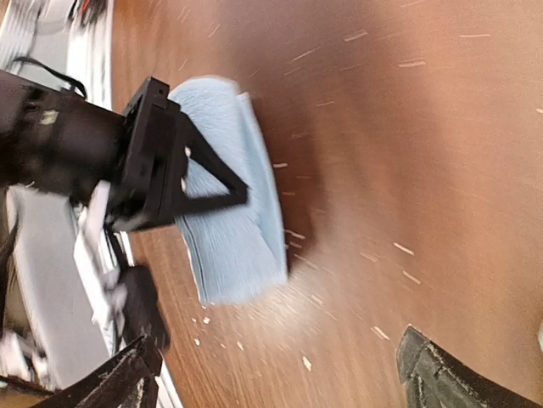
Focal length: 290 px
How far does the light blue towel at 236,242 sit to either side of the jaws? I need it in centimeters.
left by 2.9 cm
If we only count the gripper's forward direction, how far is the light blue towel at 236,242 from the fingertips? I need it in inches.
4.0 in
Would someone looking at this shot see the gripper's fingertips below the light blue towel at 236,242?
yes
